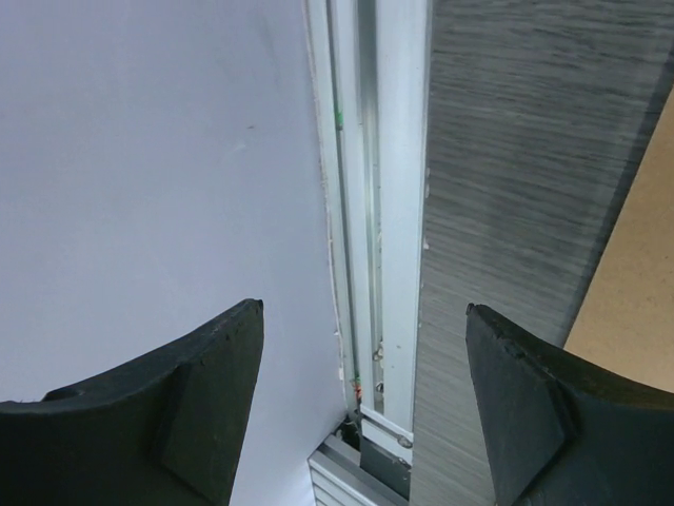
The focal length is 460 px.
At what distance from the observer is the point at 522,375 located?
0.092 m

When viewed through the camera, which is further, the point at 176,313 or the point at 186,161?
the point at 176,313

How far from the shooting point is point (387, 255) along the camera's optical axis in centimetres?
20.6

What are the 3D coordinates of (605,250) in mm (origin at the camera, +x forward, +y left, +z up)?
(126, -78, 1)

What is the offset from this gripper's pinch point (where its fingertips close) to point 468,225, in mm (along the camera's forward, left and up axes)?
(4, -36, 28)

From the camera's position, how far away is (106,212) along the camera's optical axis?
17.0 centimetres

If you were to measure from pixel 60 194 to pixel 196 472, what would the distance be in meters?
0.108

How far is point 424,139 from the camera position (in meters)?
0.149

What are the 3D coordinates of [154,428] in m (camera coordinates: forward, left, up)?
(0.077, 0.030, -0.029)

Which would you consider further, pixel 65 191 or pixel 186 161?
pixel 186 161

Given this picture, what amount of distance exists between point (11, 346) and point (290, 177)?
0.135 meters

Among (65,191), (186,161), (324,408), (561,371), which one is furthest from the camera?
(324,408)

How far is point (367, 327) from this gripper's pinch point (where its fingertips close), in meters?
0.107

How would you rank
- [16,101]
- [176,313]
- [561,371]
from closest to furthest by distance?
[561,371], [16,101], [176,313]

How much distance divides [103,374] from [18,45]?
100 millimetres

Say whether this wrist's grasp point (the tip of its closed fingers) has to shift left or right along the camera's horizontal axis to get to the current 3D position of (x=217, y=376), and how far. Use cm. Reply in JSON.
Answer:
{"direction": "left", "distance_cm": 3.6}

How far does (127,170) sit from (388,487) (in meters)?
0.301

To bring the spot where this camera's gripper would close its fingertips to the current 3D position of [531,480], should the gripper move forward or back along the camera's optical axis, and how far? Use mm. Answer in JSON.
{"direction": "back", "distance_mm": 62}

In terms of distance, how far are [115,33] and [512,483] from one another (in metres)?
0.173

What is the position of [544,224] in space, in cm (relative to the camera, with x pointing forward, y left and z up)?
(13.5, -6.4, 0.9)

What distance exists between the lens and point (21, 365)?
0.165 metres

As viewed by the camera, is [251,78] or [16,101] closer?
[16,101]

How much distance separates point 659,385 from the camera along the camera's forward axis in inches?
5.30

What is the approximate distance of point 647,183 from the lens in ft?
0.357

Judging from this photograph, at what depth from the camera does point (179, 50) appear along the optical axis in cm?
17.0

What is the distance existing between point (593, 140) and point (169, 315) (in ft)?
0.594

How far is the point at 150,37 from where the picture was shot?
0.160 metres
